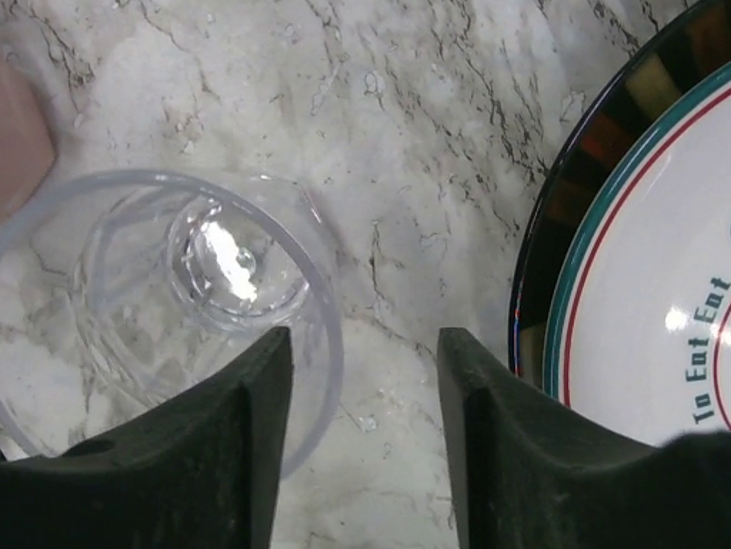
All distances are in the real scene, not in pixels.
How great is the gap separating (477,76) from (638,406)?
4.75 inches

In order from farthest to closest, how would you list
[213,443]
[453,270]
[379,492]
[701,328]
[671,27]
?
1. [379,492]
2. [453,270]
3. [701,328]
4. [671,27]
5. [213,443]

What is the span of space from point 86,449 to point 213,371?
0.513ft

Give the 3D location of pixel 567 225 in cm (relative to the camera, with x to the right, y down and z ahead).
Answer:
(5.7, -1.4, 15.6)

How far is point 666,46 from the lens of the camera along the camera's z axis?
145mm

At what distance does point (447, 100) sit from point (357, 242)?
6.0 cm

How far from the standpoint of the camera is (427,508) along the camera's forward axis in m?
0.232

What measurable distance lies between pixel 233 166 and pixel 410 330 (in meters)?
0.090

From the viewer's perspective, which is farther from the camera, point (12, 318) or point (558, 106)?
point (12, 318)

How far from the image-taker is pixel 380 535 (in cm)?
23.8

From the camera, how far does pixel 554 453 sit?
66 mm

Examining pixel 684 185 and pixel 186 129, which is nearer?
pixel 684 185

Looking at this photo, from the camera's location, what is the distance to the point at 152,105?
0.209m

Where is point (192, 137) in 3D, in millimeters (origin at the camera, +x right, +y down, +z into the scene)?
(-64, -51, 210)

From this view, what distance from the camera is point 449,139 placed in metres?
0.196

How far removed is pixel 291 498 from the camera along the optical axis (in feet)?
0.789

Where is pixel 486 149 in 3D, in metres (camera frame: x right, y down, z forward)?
(0.042, -0.044, 0.194)

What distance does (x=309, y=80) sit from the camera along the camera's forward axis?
7.81 inches

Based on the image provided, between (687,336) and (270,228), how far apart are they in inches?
5.69

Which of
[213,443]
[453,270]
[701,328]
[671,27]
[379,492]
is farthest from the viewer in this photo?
[379,492]

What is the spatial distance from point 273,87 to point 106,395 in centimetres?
14.6

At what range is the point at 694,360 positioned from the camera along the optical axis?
6.80 inches

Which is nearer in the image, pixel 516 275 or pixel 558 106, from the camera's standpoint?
pixel 516 275
